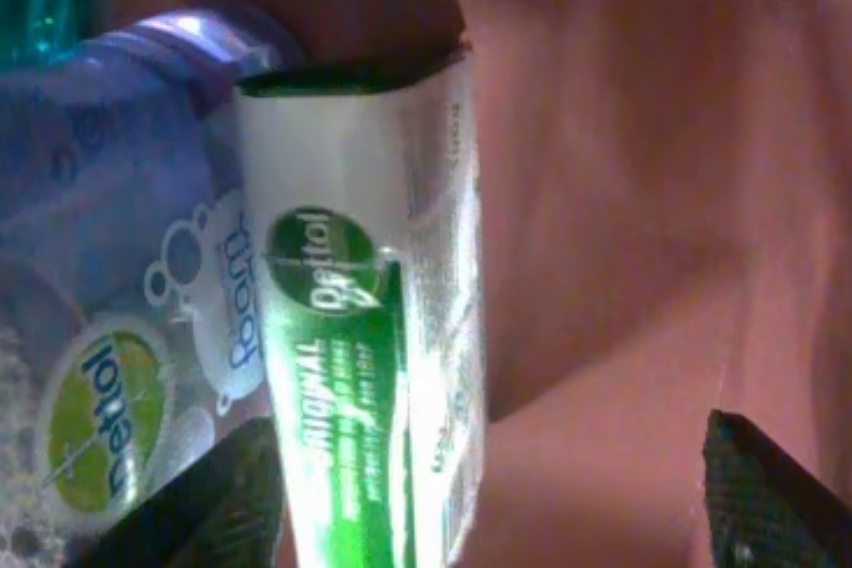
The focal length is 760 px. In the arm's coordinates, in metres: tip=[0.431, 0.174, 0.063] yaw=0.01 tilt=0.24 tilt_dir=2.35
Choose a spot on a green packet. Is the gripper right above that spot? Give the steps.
Green packet: pixel (366, 545)
Where the gripper would land: (532, 268)
Error right in the picture ≈ -0.017 m
Error up in the picture ≈ -0.023 m
Picture right, in the arm's axes = (cos(yaw), sin(yaw)) = (cos(0.01), sin(0.01)) = (1.000, 0.010)
Picture up, in the arm's axes = (-sin(yaw), cos(yaw)) = (-0.010, 1.000)
Move = error right × picture right + error up × picture up = -0.017 × (1.000, 0.010) + (-0.023) × (-0.010, 1.000) = (-0.017, -0.023) m
New position = tip + move = (0.431, 0.174) + (-0.017, -0.023) = (0.414, 0.151) m
Length of the move = √((-0.017)² + (-0.023)²) = 0.029 m
Lined up (within 0.02 m)? 0.029 ≥ 0.02, so no
